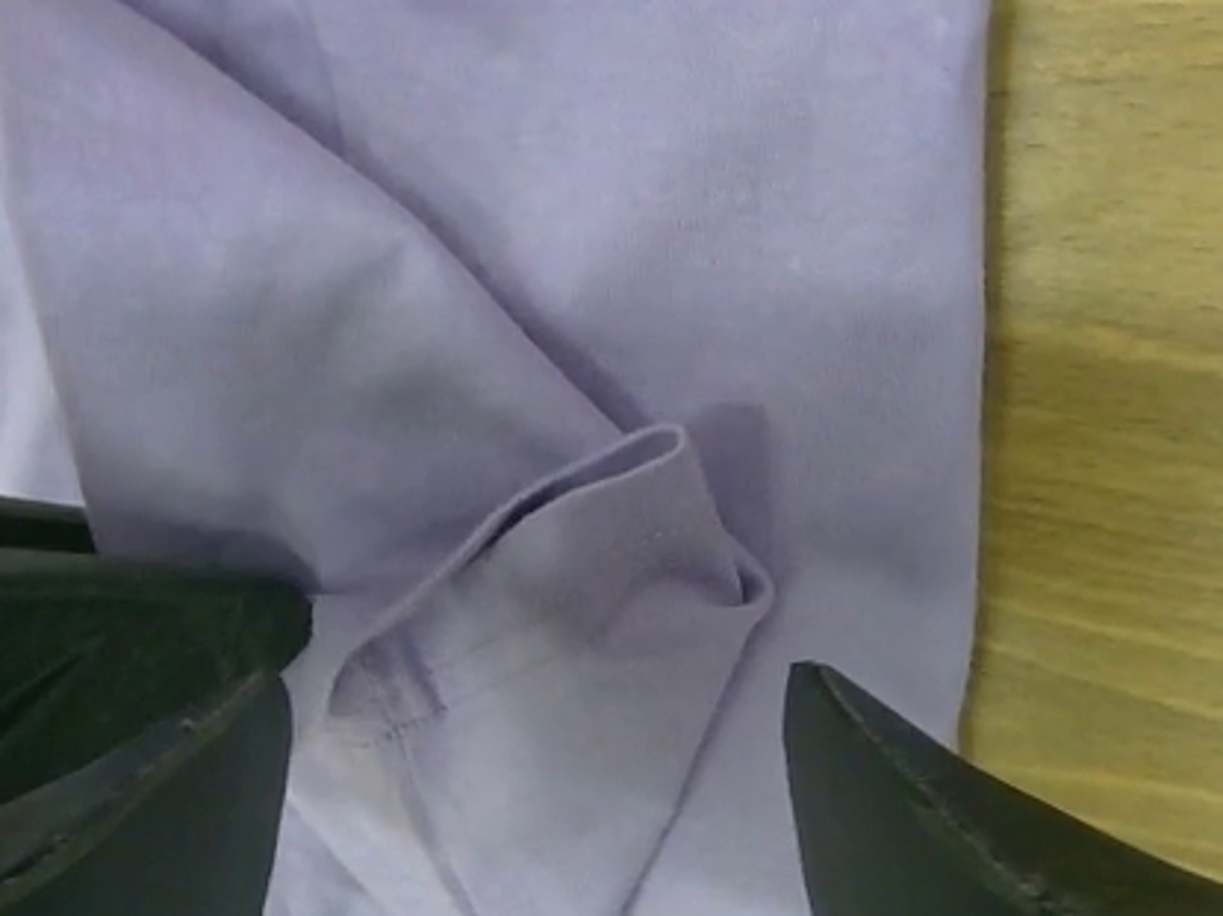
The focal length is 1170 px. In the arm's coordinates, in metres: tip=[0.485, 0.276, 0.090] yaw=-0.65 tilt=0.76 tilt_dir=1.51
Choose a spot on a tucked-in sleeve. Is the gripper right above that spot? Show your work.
Tucked-in sleeve: at (570, 611)
Spot straight below the gripper: (627, 631)
Error right in the picture ≈ -0.008 m
Error up in the picture ≈ 0.003 m
Picture right, in the arm's axes = (cos(yaw), sin(yaw)) = (cos(-0.65), sin(-0.65)) = (0.796, -0.605)
Picture up, in the arm's axes = (-sin(yaw), cos(yaw)) = (0.605, 0.796)
Move = error right * picture right + error up * picture up = -0.008 * (0.796, -0.605) + 0.003 * (0.605, 0.796) = (-0.005, 0.007) m
Target = tip + move = (0.485, 0.276) + (-0.005, 0.007) = (0.480, 0.283) m
Distance to move = sqrt((-0.005)^2 + 0.007^2) = 0.009 m
Lined up (within 0.02 m)? 0.009 < 0.02, so yes
